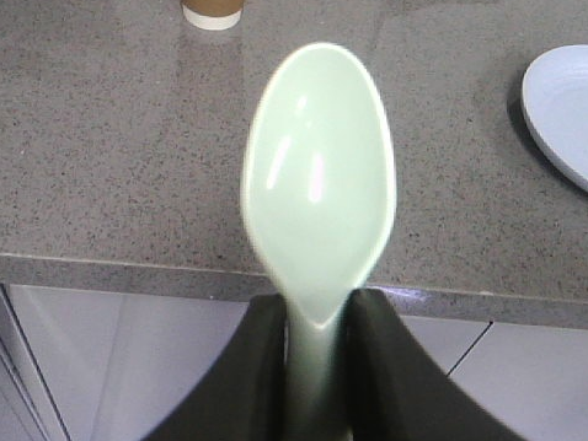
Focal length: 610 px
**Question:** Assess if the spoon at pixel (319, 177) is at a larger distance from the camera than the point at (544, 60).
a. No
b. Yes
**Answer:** a

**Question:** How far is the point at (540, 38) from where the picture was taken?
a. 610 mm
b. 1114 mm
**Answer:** a

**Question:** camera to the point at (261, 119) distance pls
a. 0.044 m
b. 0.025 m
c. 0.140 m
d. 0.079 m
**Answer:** c

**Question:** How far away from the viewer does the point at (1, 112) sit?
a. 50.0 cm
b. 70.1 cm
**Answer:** a

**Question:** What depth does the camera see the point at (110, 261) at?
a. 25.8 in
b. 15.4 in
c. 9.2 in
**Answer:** b

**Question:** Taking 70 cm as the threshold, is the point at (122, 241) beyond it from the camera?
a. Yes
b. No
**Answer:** b

